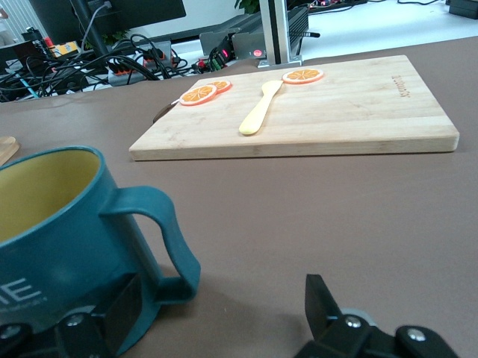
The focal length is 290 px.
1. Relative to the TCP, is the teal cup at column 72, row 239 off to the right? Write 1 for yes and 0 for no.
0
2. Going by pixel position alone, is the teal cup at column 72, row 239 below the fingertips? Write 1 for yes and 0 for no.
0
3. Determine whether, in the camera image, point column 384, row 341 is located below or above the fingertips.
below
